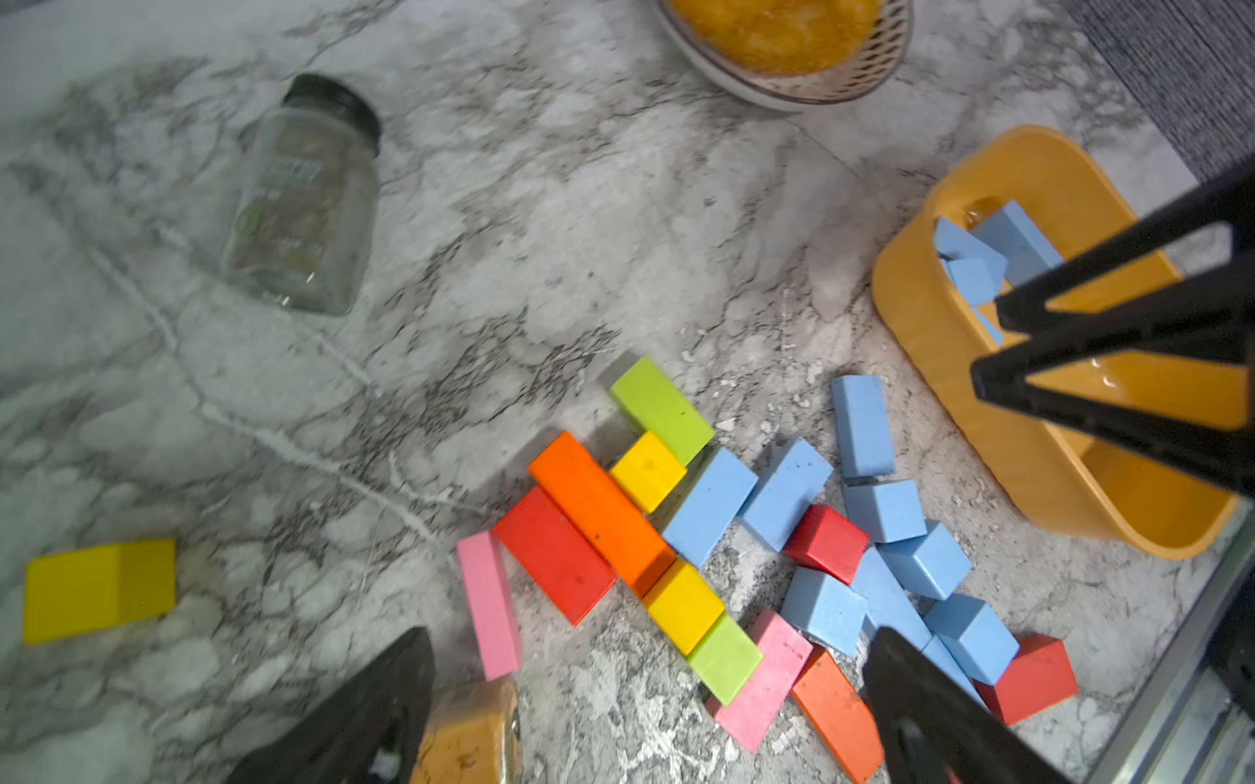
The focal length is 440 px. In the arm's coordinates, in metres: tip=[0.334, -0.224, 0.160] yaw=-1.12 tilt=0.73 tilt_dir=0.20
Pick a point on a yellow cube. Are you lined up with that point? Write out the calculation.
Yellow cube: at (647, 472)
Spot straight below the gripper: (586, 574)
Gap right in the picture ≈ 0.028 m
Gap up in the picture ≈ 0.045 m
Picture right, in the arm's axes = (cos(yaw), sin(yaw)) = (cos(-1.12), sin(-1.12)) = (0.436, -0.900)
Picture up, in the arm's axes = (-sin(yaw), cos(yaw)) = (0.900, 0.436)
Move = gap right * picture right + gap up * picture up = 0.028 * (0.436, -0.900) + 0.045 * (0.900, 0.436) = (0.053, -0.006) m
Target = tip + move = (0.334, -0.224) + (0.053, -0.006) = (0.387, -0.230) m
Distance to move = sqrt(0.053^2 + (-0.006)^2) = 0.053 m
Lined up (within 0.02 m)? 0.053 >= 0.02, so no
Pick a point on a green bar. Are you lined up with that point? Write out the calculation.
Green bar: at (642, 390)
Spot straight below the gripper: (586, 574)
Gap right in the picture ≈ 0.029 m
Gap up in the picture ≈ 0.088 m
Picture right, in the arm's axes = (cos(yaw), sin(yaw)) = (cos(-1.12), sin(-1.12)) = (0.436, -0.900)
Picture up, in the arm's axes = (-sin(yaw), cos(yaw)) = (0.900, 0.436)
Move = gap right * picture right + gap up * picture up = 0.029 * (0.436, -0.900) + 0.088 * (0.900, 0.436) = (0.092, 0.012) m
Target = tip + move = (0.334, -0.224) + (0.092, 0.012) = (0.426, -0.212) m
Distance to move = sqrt(0.092^2 + 0.012^2) = 0.093 m
Lined up (within 0.02 m)? 0.093 >= 0.02, so no
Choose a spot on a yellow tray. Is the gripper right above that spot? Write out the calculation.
Yellow tray: at (1087, 488)
Spot straight below the gripper: (586, 574)
Gap right in the picture ≈ 0.260 m
Gap up in the picture ≈ 0.039 m
Picture right, in the arm's axes = (cos(yaw), sin(yaw)) = (cos(-1.12), sin(-1.12)) = (0.436, -0.900)
Picture up, in the arm's axes = (-sin(yaw), cos(yaw)) = (0.900, 0.436)
Move = gap right * picture right + gap up * picture up = 0.260 * (0.436, -0.900) + 0.039 * (0.900, 0.436) = (0.148, -0.217) m
Target = tip + move = (0.334, -0.224) + (0.148, -0.217) = (0.482, -0.441) m
Distance to move = sqrt(0.148^2 + (-0.217)^2) = 0.263 m
Lined up (within 0.02 m)? 0.263 >= 0.02, so no
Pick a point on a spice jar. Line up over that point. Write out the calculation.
Spice jar: at (298, 246)
Spot straight below the gripper: (586, 574)
Gap right in the picture ≈ -0.137 m
Gap up in the picture ≈ 0.136 m
Picture right, in the arm's axes = (cos(yaw), sin(yaw)) = (cos(-1.12), sin(-1.12)) = (0.436, -0.900)
Picture up, in the arm's axes = (-sin(yaw), cos(yaw)) = (0.900, 0.436)
Move = gap right * picture right + gap up * picture up = -0.137 * (0.436, -0.900) + 0.136 * (0.900, 0.436) = (0.063, 0.183) m
Target = tip + move = (0.334, -0.224) + (0.063, 0.183) = (0.397, -0.041) m
Distance to move = sqrt(0.063^2 + 0.183^2) = 0.194 m
Lined up before moving (within 0.02 m)? 0.194 >= 0.02, so no
